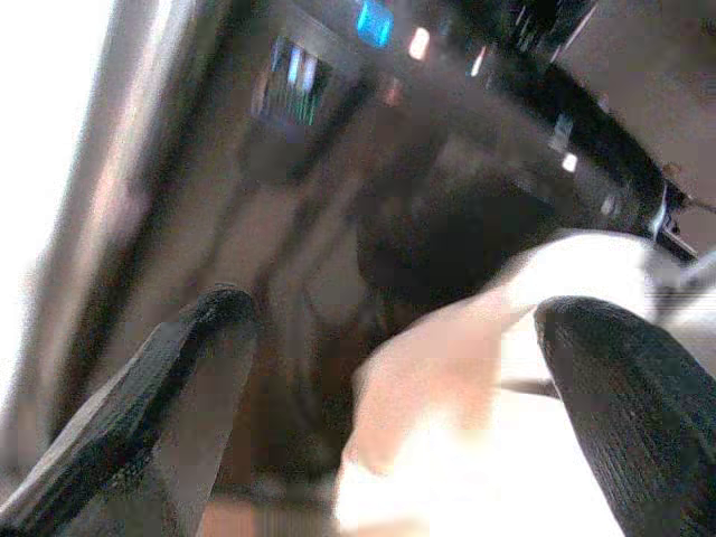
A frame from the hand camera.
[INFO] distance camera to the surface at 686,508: 61 mm.
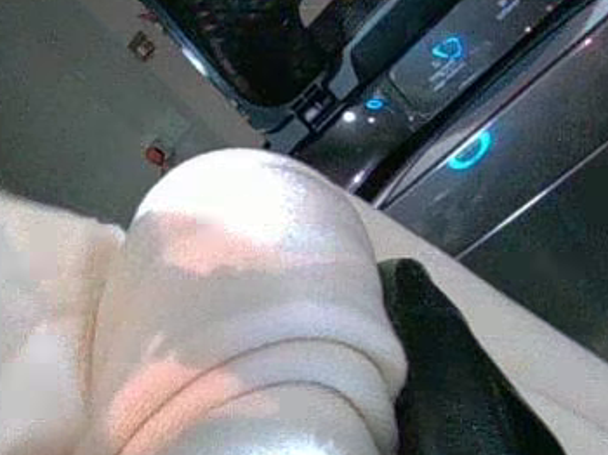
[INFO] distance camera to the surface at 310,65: 780 mm.
